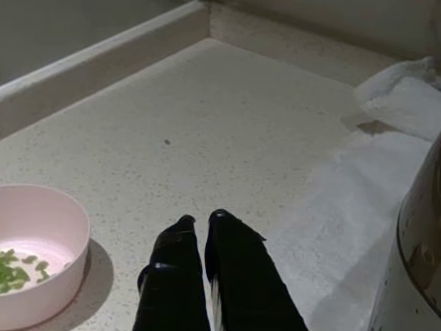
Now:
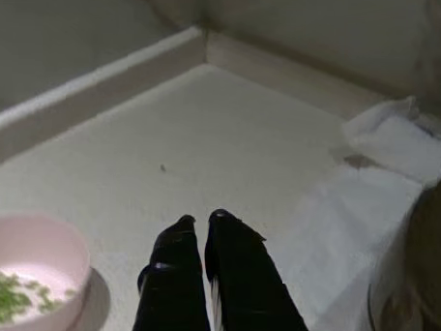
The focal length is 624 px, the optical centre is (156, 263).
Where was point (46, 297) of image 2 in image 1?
[45, 271]
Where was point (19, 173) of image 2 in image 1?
[17, 150]
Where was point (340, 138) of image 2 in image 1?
[353, 104]
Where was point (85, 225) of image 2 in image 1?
[86, 198]
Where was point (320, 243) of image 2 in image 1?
[336, 209]
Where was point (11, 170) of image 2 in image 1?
[8, 147]
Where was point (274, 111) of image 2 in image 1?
[282, 82]
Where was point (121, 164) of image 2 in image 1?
[123, 138]
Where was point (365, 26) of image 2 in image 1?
out of view
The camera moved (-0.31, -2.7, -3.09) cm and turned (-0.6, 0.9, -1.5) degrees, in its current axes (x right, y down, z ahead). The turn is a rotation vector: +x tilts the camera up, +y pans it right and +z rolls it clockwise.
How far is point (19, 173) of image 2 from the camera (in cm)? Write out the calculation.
Same point in image 1: (17, 150)
Lens distortion: small
Without the rotation = (17, 150) rotated by (0.6, -0.9, 1.5) degrees = (10, 139)
Parallax in y = 139 - 173 = -34 px
Pixels from centre = 139 - 263 = -124 px
Depth = (focal length * move down - pixels from centre * move ahead) / parallax = (624 * (-2.7) - (-124) * (-3.09)) / (-34) = (-1684.8 - 383.16) / (-34) = -2067.96 / (-34) = 60.8 cm
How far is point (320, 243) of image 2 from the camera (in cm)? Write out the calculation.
Same point in image 1: (336, 209)
Lens distortion: small
Without the rotation = (336, 209) rotated by (0.6, -0.9, 1.5) degrees = (327, 207)
Parallax in y = 207 - 243 = -36 px
Pixels from centre = 207 - 263 = -56 px
Depth = (focal length * move down - pixels from centre * move ahead) / parallax = (624 * (-2.7) - (-56) * (-3.09)) / (-36) = (-1684.8 - 173.04) / (-36) = -1857.84 / (-36) = 51.6 cm
